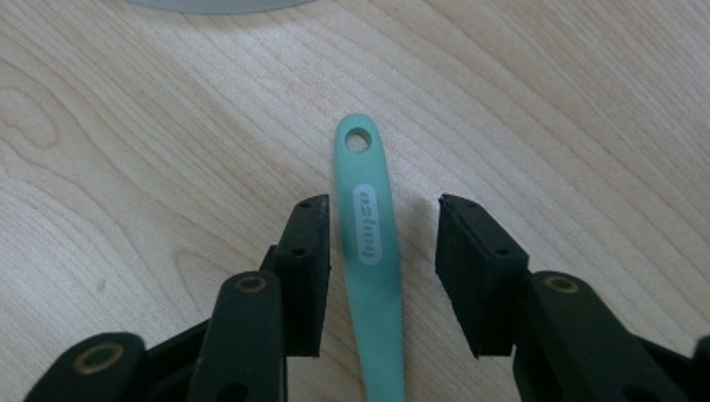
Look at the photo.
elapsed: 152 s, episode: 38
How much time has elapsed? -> 152 seconds have elapsed.
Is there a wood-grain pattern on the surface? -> Yes, the surface has a wood-grain pattern.
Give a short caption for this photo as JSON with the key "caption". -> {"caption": "A teal handle lying between two black gripper fingers"}
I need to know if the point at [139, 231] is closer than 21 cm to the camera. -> yes
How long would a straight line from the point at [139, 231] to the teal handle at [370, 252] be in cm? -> 7.5 cm
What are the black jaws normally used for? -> They are normally used for grasping and holding objects.
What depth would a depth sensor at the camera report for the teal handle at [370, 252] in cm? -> 11.3 cm
